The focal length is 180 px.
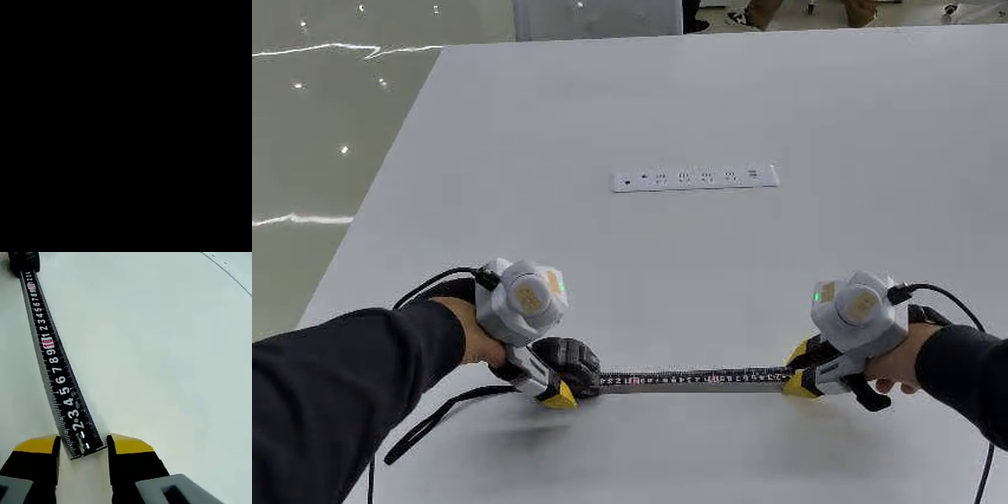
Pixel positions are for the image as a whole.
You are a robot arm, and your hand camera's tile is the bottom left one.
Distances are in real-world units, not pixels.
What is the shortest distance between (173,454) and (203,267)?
0.33m

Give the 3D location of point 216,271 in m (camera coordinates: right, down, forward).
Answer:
(0.207, -0.206, 0.292)

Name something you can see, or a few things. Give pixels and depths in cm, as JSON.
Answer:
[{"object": "blade", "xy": [51, 356], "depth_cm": 14.2}]

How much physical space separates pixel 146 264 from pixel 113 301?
0.379 feet

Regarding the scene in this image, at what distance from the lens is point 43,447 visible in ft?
0.28

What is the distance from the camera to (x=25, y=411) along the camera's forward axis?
0.13 m

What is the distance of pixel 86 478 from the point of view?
121mm

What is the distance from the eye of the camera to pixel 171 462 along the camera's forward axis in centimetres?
13.7

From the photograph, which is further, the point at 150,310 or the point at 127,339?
the point at 150,310

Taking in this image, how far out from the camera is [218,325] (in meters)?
0.21

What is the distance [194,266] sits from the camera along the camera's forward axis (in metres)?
0.28

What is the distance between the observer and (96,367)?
159mm

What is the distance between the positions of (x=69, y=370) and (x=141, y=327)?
0.306 feet

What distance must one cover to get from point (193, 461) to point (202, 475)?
0.02 meters

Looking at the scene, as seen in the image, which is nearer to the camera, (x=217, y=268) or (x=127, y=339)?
(x=127, y=339)

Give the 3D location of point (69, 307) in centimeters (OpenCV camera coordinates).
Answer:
(-6.2, -8.1, 18.5)

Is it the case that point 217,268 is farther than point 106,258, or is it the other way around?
point 217,268

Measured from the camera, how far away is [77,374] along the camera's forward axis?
6.05 inches
